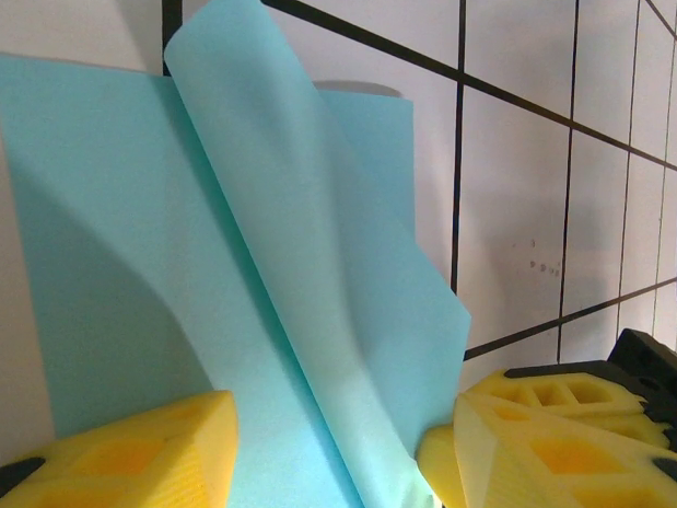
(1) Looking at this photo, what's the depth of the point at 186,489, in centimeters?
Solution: 6.6 cm
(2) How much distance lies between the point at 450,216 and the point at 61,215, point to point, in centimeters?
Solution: 11.6 cm
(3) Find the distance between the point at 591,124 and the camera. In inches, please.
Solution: 9.2 in
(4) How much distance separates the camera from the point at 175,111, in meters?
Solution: 0.085 m
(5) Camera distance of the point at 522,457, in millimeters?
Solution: 65 mm
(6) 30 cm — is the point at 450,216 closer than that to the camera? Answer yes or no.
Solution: yes
